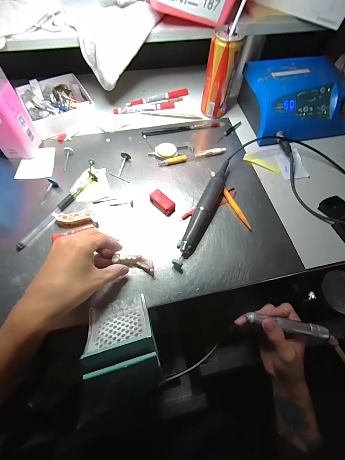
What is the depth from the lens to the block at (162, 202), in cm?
37.7
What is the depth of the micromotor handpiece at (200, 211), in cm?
37.0
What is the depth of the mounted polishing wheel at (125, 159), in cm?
40.6
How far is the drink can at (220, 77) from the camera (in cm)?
44.0
